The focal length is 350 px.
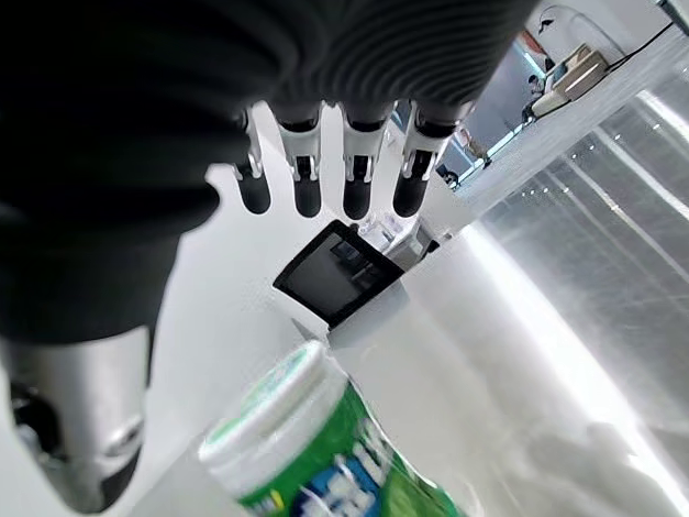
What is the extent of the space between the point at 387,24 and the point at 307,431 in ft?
0.298

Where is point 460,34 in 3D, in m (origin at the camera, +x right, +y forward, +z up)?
(0.022, 0.068, 0.042)

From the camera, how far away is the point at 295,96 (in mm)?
84

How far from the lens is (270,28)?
0.051 m

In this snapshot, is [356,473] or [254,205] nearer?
[356,473]

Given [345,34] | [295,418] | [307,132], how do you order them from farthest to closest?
[307,132]
[295,418]
[345,34]

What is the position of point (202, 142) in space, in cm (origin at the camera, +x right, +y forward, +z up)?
(-2.2, 5.3, 1.8)

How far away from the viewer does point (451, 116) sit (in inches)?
4.49

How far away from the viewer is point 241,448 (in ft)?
0.278

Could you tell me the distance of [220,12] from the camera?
4.7 cm

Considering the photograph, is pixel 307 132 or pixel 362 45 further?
pixel 307 132

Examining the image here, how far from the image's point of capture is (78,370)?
0.051 meters

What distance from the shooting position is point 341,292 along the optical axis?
3.463 feet

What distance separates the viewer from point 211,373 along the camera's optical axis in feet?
2.566

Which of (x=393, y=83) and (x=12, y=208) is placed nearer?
(x=12, y=208)

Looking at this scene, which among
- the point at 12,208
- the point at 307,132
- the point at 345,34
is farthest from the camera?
the point at 307,132

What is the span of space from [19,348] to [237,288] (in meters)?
1.005

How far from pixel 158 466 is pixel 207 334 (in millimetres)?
301

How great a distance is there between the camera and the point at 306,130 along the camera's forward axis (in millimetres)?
156

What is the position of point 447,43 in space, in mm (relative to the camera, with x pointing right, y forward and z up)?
(20, 70, 41)

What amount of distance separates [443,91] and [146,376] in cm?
8.8

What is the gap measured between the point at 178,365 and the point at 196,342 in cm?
7.5

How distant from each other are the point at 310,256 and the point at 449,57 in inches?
37.23
